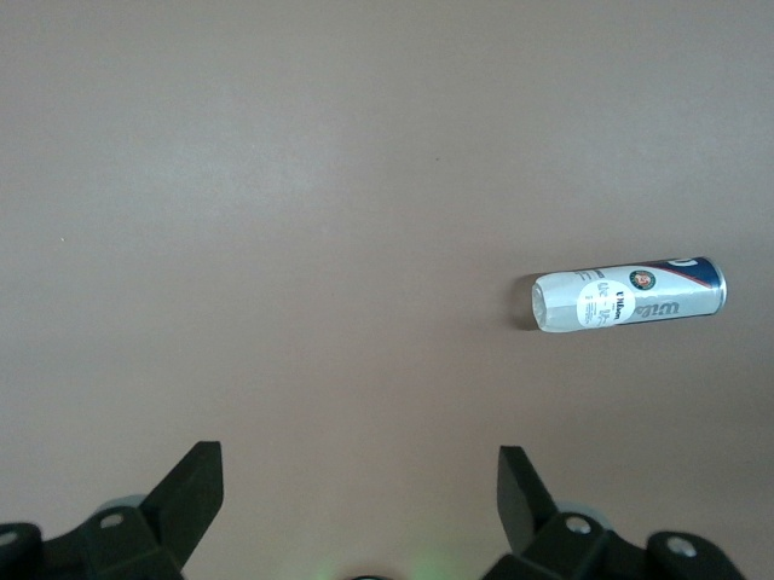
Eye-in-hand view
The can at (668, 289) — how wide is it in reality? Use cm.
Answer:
7.2 cm, roughly.
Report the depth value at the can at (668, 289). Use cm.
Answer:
The can at (668, 289) sits about 55.4 cm away.
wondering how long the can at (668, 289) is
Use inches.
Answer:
About 8.8 in.
